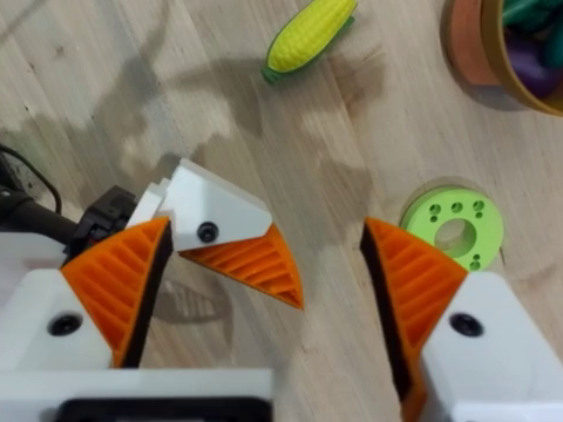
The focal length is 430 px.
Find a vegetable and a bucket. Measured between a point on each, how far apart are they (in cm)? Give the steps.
Vegetable: at (310, 33), depth ≈ 32.4 cm
Bucket: at (477, 59), depth ≈ 29.8 cm
Offset across the image ≈ 11.7 cm
Depth offset = 32.4 - 29.8 = 2.6 cm
Distance = sqrt(offset across the image^2 + depth offset^2) = sqrt(11.7^2 + 2.6^2) = 12.0 cm
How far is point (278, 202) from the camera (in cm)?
39.0
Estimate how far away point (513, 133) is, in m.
0.378
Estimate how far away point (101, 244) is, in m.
0.158
